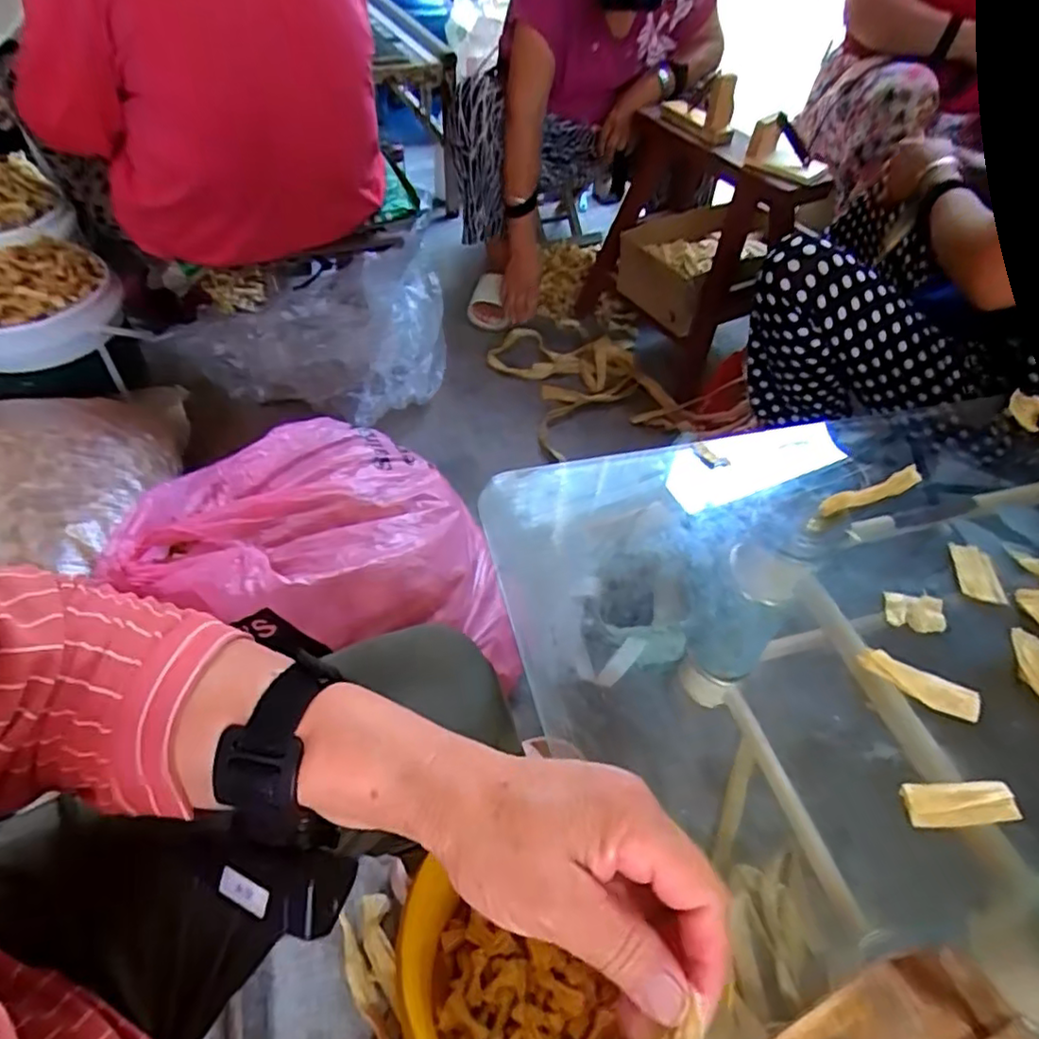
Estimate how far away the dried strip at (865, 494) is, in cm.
51.7
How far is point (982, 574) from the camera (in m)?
0.475
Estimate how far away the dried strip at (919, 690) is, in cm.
40.9
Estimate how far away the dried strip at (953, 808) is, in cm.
36.4
